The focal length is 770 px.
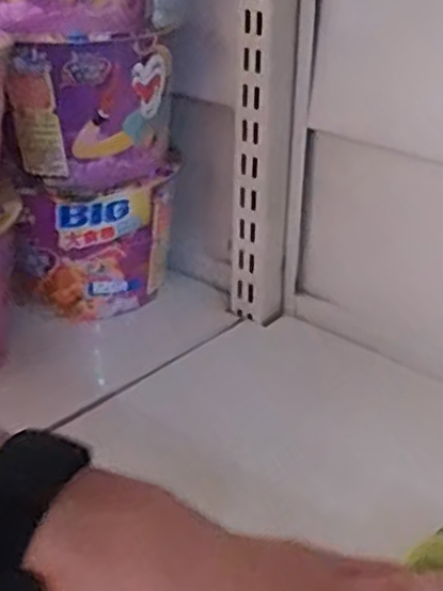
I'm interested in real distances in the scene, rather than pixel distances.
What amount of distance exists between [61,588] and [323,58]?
14.35 inches

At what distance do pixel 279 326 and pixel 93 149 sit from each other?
189 millimetres

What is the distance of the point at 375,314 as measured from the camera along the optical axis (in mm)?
549

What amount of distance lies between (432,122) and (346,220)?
9.6cm

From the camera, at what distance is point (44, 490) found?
0.838 feet

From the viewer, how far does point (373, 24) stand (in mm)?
478

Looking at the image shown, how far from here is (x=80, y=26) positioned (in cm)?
48.5

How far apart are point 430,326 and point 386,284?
0.043 metres

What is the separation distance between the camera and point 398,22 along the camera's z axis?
47.5cm

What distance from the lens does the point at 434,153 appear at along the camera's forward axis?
1.678 ft

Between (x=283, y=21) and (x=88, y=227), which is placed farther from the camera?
(x=88, y=227)

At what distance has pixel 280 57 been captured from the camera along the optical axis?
496 mm

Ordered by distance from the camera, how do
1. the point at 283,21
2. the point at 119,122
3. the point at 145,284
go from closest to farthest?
1. the point at 283,21
2. the point at 119,122
3. the point at 145,284

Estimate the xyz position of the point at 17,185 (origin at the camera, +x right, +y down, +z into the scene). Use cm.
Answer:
(-13.7, -7.6, 53.7)

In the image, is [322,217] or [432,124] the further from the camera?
[322,217]

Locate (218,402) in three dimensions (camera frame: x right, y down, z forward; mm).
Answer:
(-1, 70, 529)

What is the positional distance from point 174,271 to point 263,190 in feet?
0.457

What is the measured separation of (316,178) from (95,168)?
0.511ft

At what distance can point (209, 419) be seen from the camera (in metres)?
0.517

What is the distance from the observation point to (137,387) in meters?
0.527

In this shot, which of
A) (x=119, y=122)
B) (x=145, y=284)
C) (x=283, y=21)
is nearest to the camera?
(x=283, y=21)

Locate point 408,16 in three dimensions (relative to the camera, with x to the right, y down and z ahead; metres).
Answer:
(0.119, -0.179, 0.470)

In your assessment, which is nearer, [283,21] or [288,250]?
[283,21]
